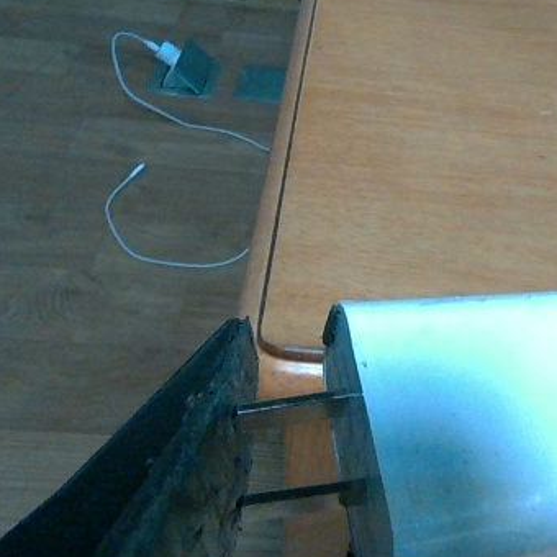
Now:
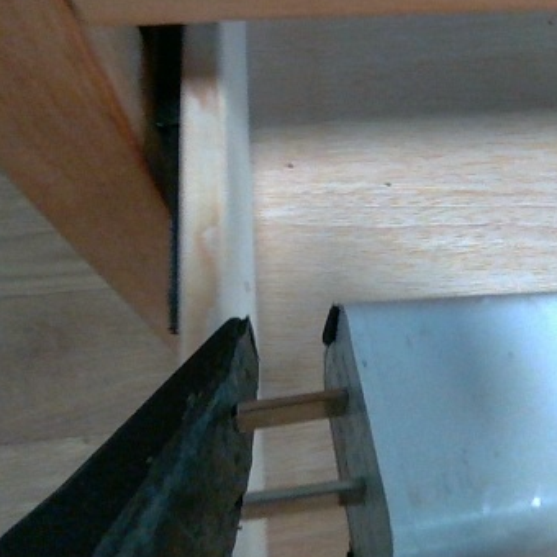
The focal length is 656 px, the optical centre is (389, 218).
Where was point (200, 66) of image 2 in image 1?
hidden
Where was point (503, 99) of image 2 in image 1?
hidden
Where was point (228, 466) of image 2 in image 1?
on the gripper
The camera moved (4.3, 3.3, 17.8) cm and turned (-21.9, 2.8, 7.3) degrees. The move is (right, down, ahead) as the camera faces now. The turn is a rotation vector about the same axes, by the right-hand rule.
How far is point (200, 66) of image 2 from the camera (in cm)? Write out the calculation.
Same point in image 1: hidden, so can't triangulate
Depth by eye ~ 16.0 cm
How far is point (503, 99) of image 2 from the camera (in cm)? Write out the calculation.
Same point in image 1: hidden, so can't triangulate
Depth by eye ~ 24.5 cm
